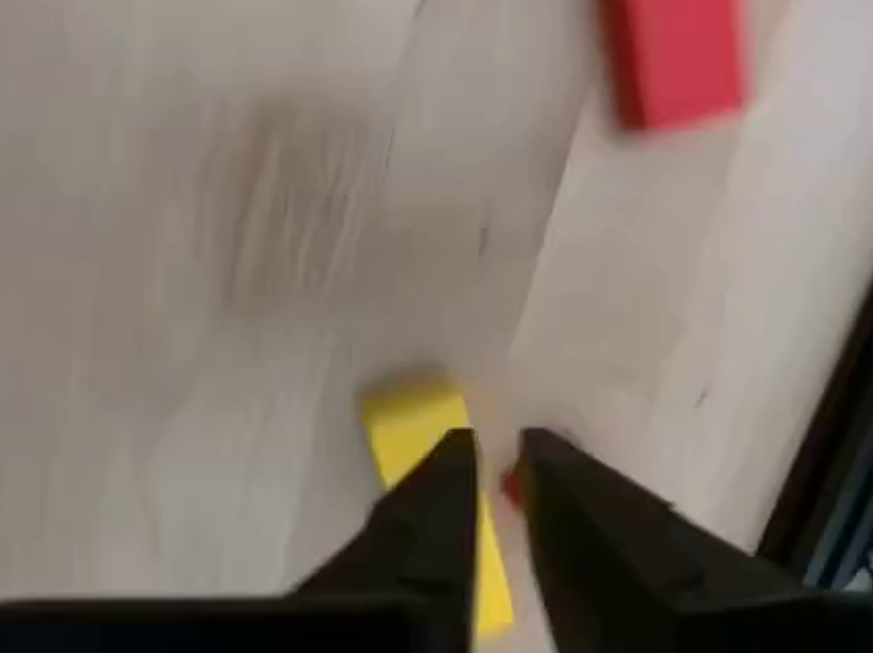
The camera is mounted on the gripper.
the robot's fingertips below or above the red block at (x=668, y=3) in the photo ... below
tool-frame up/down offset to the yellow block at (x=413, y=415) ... 2 centimeters down
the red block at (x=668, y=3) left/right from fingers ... 4 centimeters to the right
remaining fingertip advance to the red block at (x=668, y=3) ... 7 centimeters
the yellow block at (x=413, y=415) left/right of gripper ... left
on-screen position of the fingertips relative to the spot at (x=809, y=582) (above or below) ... above
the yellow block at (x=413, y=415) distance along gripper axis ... 5 centimeters
